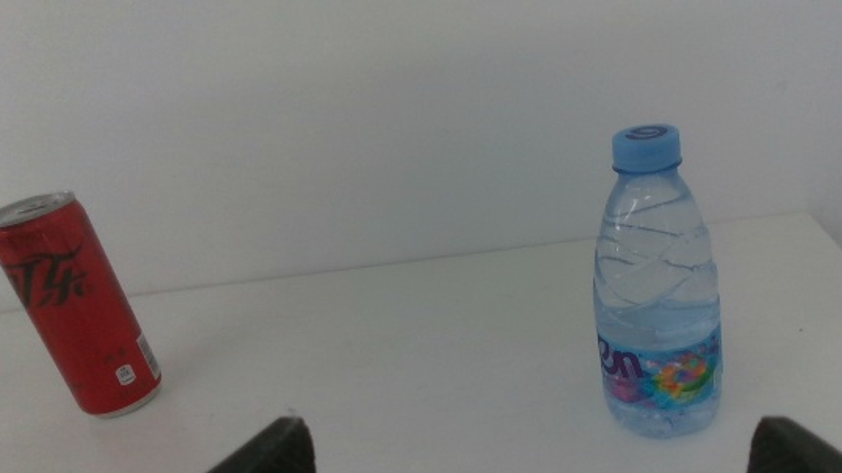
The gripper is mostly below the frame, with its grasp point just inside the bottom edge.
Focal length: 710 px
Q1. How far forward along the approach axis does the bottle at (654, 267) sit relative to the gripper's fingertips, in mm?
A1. 211 mm

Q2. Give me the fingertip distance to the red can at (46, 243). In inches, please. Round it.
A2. 17 in

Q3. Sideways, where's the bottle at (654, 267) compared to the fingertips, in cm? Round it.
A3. right: 7 cm

